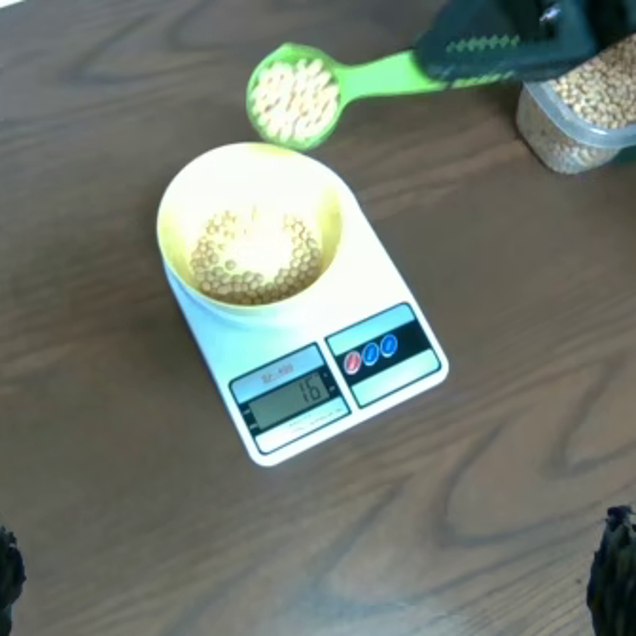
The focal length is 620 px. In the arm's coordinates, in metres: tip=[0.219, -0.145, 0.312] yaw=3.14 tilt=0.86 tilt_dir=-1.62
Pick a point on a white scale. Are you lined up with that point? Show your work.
White scale: pixel (313, 370)
Where the gripper would land if it went straight down: (281, 589)
Gap right in the image ≈ 0.018 m
Gap up in the image ≈ 0.139 m
Image right, in the arm's axes = (cos(yaw), sin(yaw)) = (cos(3.14), sin(3.14)) = (-1.000, 0.002)
Image up, in the arm's axes = (-sin(yaw), cos(yaw)) = (-0.002, -1.000)
Move = gap right × image right + gap up × image up = 0.018 × (-1.000, 0.002) + 0.139 × (-0.002, -1.000) = (-0.018, -0.139) m
New position = tip + move = (0.219, -0.145) + (-0.018, -0.139) = (0.201, -0.284) m
Length of the move = √((-0.018)² + (-0.139)²) = 0.140 m
Lined up (within 0.02 m)? 0.140 ≥ 0.02, so no
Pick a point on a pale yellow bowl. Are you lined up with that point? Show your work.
Pale yellow bowl: pixel (250, 176)
Where the gripper would land if it went straight down: (281, 589)
Gap right in the image ≈ -0.028 m
Gap up in the image ≈ 0.262 m
Image right, in the arm's axes = (cos(yaw), sin(yaw)) = (cos(3.14), sin(3.14)) = (-1.000, 0.002)
Image up, in the arm's axes = (-sin(yaw), cos(yaw)) = (-0.002, -1.000)
Move = gap right × image right + gap up × image up = -0.028 × (-1.000, 0.002) + 0.262 × (-0.002, -1.000) = (0.027, -0.262) m
New position = tip + move = (0.219, -0.145) + (0.027, -0.262) = (0.246, -0.407) m
Length of the move = √(0.027² + (-0.262)²) = 0.263 m
Lined up (within 0.02 m)? 0.263 ≥ 0.02, so no
